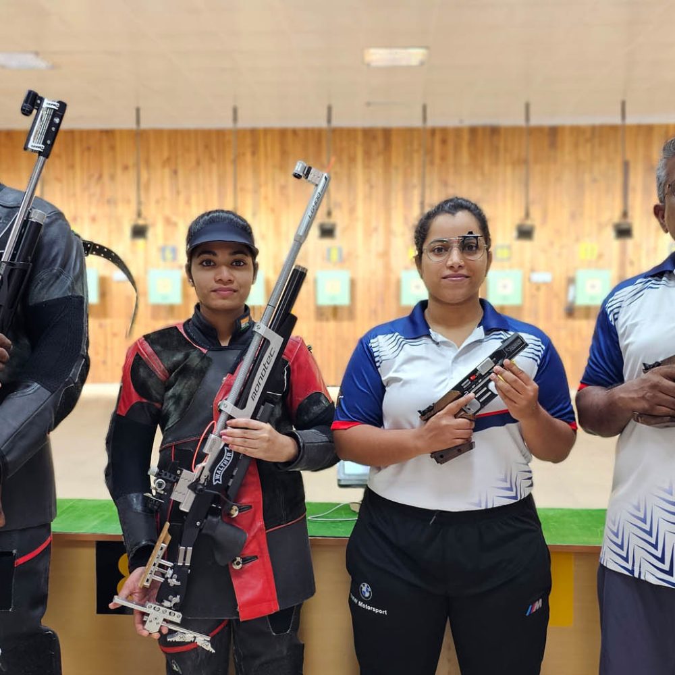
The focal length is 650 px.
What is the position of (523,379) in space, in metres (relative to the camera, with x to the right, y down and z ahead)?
(0.37, 0.08, 1.31)

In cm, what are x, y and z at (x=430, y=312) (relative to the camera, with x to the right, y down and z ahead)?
(22, -6, 155)

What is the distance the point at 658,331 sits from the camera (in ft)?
4.52

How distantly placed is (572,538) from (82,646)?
1506mm

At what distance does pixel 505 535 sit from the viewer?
1.40 metres

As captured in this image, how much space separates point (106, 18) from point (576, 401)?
4530mm

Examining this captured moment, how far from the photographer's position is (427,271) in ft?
4.97

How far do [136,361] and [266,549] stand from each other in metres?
0.52

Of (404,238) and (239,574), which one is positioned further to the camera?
(404,238)

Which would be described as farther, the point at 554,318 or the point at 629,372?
the point at 554,318

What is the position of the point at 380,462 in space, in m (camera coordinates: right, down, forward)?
(0.09, 0.27, 1.43)

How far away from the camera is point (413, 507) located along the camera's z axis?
143 cm

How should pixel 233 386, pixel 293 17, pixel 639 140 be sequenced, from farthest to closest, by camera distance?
pixel 639 140
pixel 293 17
pixel 233 386

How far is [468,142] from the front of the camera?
7.82 m

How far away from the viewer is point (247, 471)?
1476 mm

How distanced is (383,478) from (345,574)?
0.59m

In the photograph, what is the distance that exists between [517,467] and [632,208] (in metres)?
7.34

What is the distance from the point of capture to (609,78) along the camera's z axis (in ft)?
19.9

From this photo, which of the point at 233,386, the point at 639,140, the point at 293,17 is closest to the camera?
the point at 233,386

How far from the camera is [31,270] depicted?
137 cm

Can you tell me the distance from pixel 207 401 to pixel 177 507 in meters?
0.24

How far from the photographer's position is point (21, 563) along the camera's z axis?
4.56 feet

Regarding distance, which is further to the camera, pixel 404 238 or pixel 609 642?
pixel 404 238
